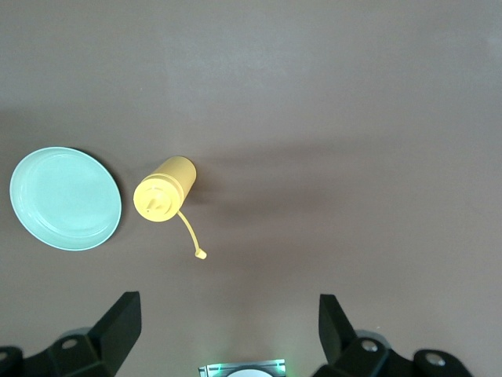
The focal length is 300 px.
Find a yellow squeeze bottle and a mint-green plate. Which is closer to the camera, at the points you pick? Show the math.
Yellow squeeze bottle: pixel (161, 194), depth ≈ 39.9 cm
Mint-green plate: pixel (65, 195), depth ≈ 56.5 cm
Comparison: 39.9 < 56.5
Closer: yellow squeeze bottle
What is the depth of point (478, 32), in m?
0.498
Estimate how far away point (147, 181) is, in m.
0.397
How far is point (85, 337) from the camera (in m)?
0.111
